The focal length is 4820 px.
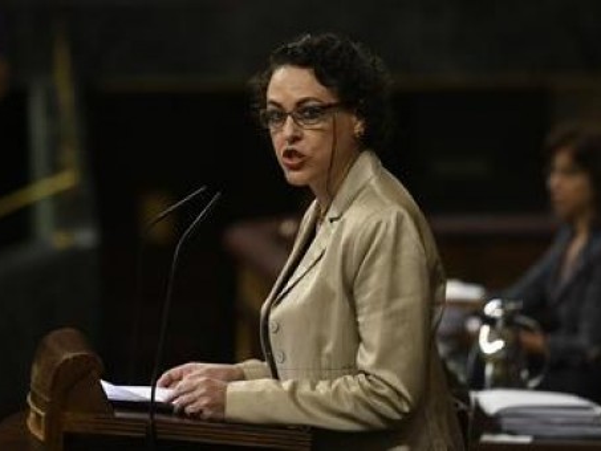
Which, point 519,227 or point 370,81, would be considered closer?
point 370,81

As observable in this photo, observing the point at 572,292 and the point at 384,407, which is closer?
the point at 384,407

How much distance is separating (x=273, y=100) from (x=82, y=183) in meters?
9.34

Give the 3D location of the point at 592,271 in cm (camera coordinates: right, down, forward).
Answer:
(70, 11, 1163)

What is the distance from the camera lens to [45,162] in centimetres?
1552

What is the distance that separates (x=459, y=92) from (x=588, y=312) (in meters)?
7.33

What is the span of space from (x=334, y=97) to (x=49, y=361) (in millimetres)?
520

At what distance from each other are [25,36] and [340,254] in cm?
1064

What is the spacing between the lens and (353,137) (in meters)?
6.47

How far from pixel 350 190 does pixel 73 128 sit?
9.21 m

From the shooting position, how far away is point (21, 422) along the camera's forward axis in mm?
6706

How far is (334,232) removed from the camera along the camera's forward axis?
21.0ft

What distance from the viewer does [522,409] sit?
9329 mm

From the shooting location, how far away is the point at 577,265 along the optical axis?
38.6 ft

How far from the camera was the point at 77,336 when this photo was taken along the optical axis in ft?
22.1

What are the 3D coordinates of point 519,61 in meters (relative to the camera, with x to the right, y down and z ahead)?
(0.80, -0.60, 17.52)

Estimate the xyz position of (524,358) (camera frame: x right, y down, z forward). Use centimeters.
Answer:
(50, 30, 1067)

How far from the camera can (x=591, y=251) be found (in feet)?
38.2

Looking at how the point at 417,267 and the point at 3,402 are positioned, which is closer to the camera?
the point at 417,267

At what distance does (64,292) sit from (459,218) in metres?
1.75

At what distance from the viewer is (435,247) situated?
6415mm

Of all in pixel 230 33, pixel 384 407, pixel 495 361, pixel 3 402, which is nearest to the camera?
pixel 384 407

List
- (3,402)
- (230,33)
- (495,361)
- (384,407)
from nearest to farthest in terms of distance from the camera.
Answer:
(384,407) → (495,361) → (3,402) → (230,33)
